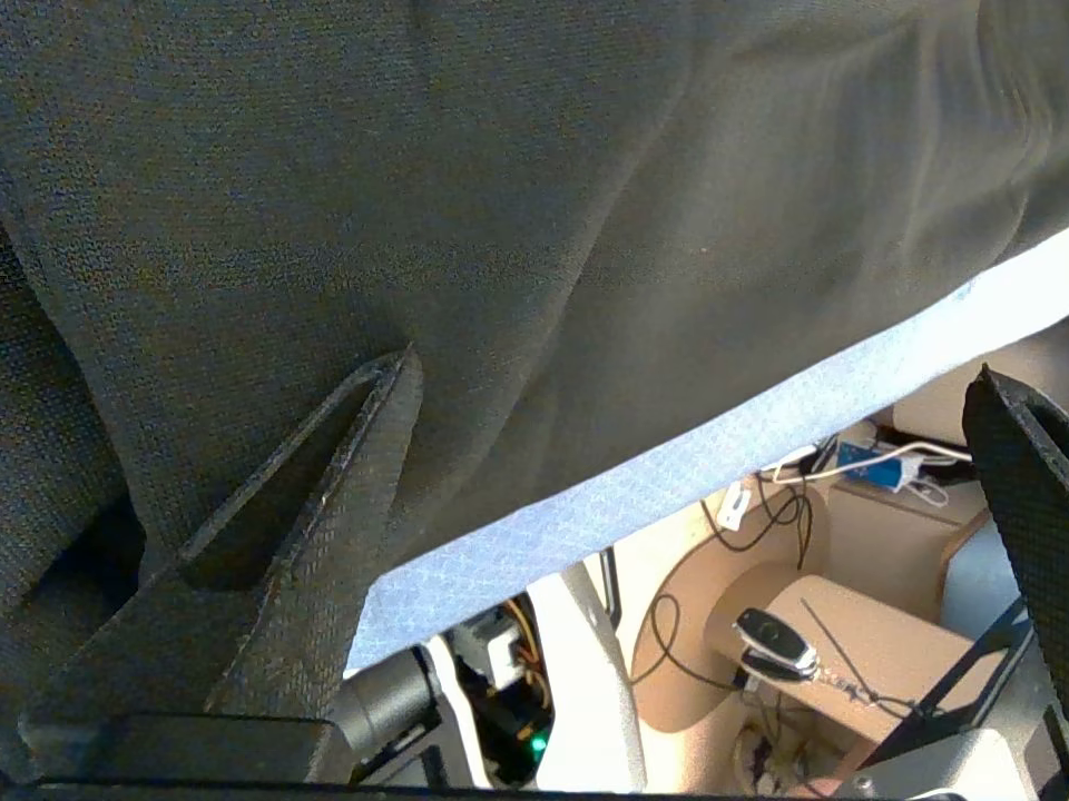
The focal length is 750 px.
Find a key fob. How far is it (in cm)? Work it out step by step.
Pixel: (767, 632)
Edges: (737, 618), (815, 662)
Span in the image = √((815 - 737)² + (662 - 618)²) = 90 px
True span ≈ 5.7 cm
Distance from the camera = focal length · true span / span in the image = 750 · 5.7 / 90 = 47.5 cm
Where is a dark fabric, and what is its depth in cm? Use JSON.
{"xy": [20, 465], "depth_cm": 10.5}
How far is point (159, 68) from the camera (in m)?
0.098
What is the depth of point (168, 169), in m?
0.101
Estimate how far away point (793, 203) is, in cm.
22.2
